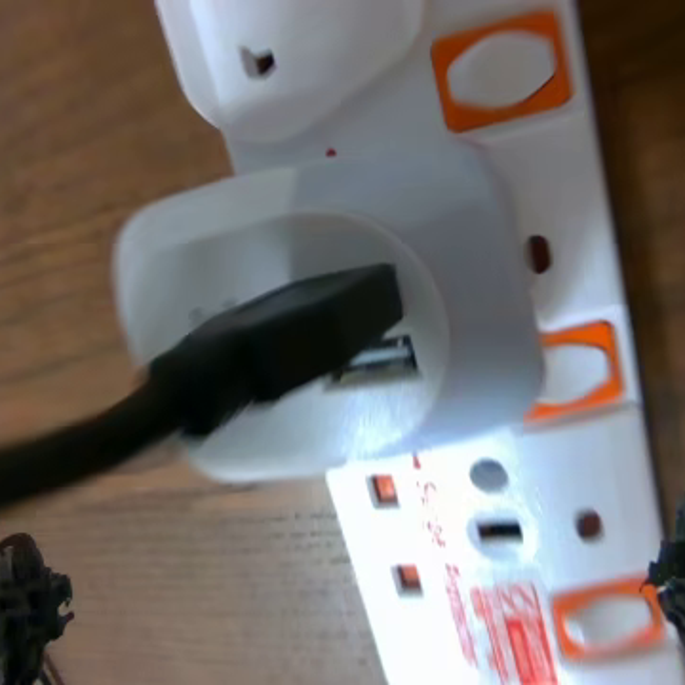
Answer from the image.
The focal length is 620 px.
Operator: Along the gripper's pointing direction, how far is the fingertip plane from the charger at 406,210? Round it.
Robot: 0.01 meters
